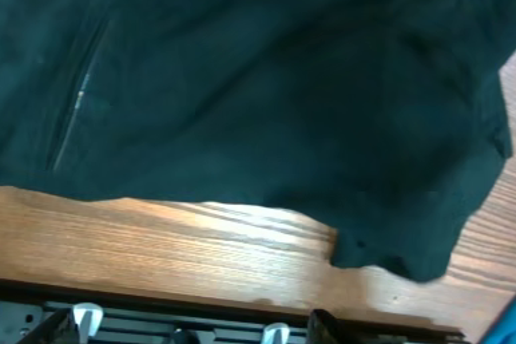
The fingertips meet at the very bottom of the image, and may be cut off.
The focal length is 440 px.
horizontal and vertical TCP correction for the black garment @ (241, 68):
3.0 cm right, 0.9 cm up
